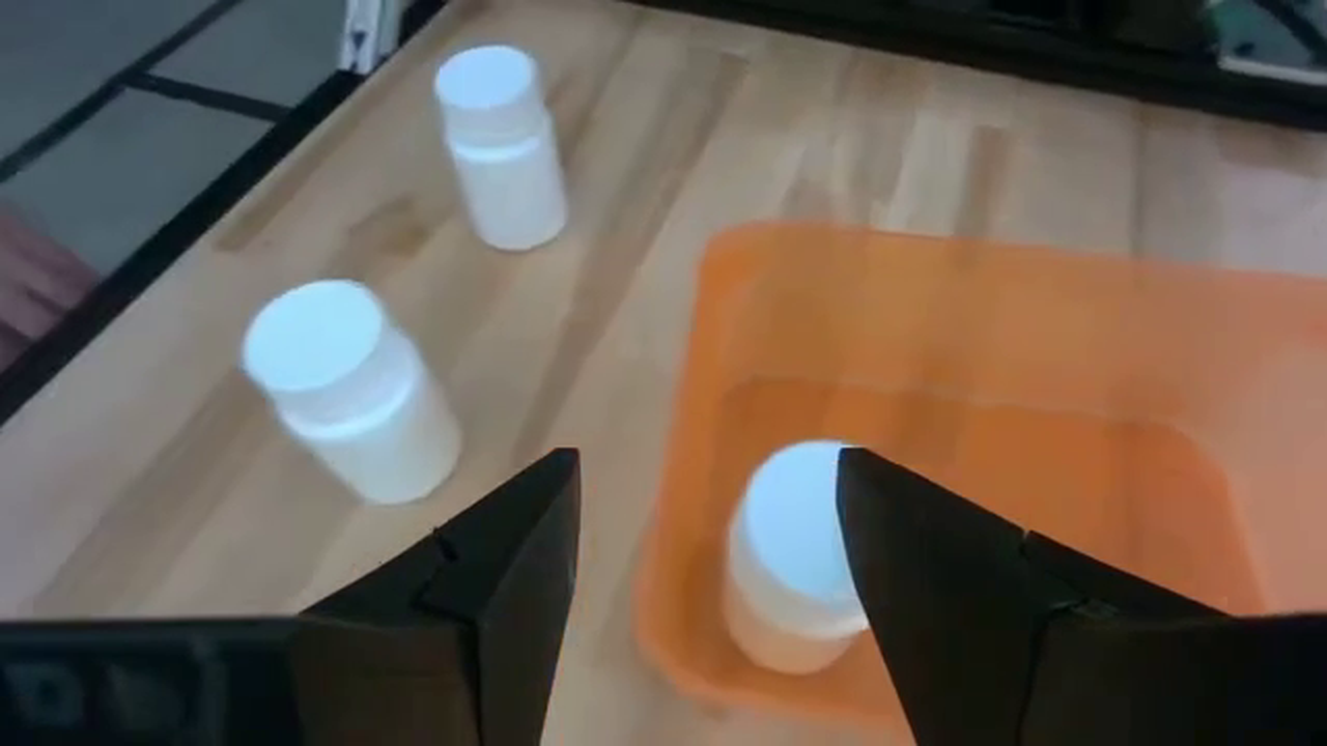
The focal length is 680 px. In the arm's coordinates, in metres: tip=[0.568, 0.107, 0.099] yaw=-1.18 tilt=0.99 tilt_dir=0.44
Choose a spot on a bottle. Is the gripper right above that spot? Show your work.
Bottle: at (799, 550)
Where the gripper would land: (722, 600)
Error right in the picture ≈ 0.016 m
Error up in the picture ≈ 0.002 m
Picture right, in the arm's axes = (cos(yaw), sin(yaw)) = (cos(-1.18), sin(-1.18)) = (0.381, -0.925)
Picture up, in the arm's axes = (-sin(yaw), cos(yaw)) = (0.925, 0.381)
Move = error right * picture right + error up * picture up = 0.016 * (0.381, -0.925) + 0.002 * (0.925, 0.381) = (0.008, -0.014) m
New position = tip + move = (0.568, 0.107) + (0.008, -0.014) = (0.576, 0.093) m
Length of the move = sqrt(0.008^2 + (-0.014)^2) = 0.016 m
Lined up (within 0.02 m)? 0.016 < 0.02, so yes
